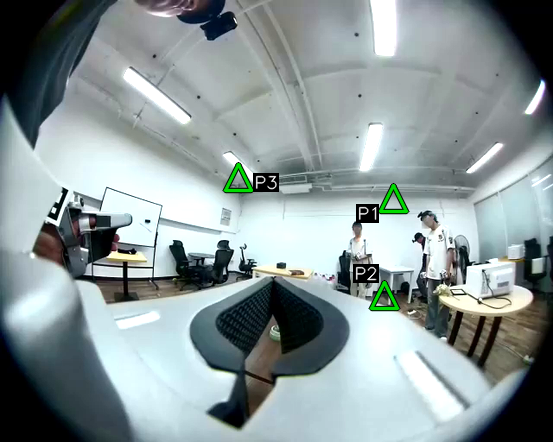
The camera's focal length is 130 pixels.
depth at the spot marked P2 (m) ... 2.44
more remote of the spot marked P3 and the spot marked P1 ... spot marked P3
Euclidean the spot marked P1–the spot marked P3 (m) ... 4.92
